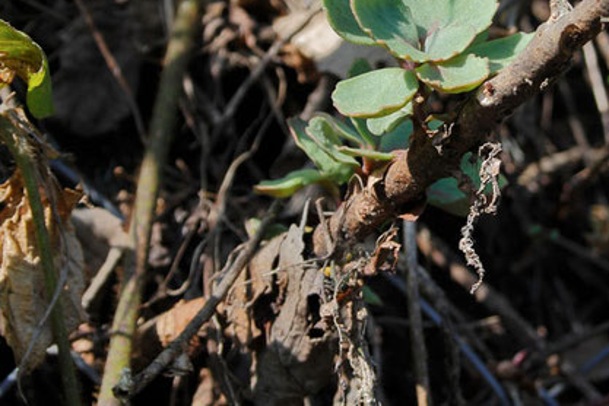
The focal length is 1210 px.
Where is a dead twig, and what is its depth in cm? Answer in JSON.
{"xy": [202, 313], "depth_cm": 32.0}
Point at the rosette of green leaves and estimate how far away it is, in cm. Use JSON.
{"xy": [412, 22], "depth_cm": 28.0}
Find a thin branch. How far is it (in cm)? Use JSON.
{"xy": [555, 59], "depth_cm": 25.2}
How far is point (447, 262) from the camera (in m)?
0.403
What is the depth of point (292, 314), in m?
0.312
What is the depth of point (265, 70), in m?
0.414
